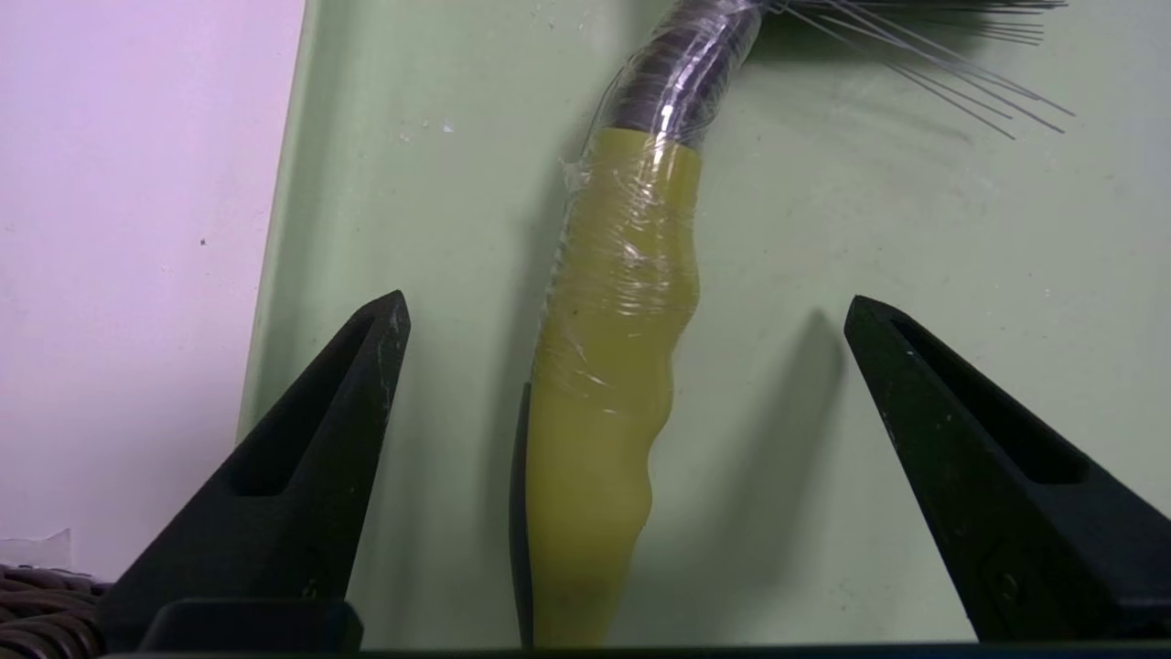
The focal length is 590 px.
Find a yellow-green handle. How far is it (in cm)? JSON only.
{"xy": [624, 296], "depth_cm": 10.4}
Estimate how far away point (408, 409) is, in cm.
13.7
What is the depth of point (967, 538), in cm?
8.5
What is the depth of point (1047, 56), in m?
0.130
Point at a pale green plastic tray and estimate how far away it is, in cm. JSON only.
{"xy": [872, 198], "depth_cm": 13.2}
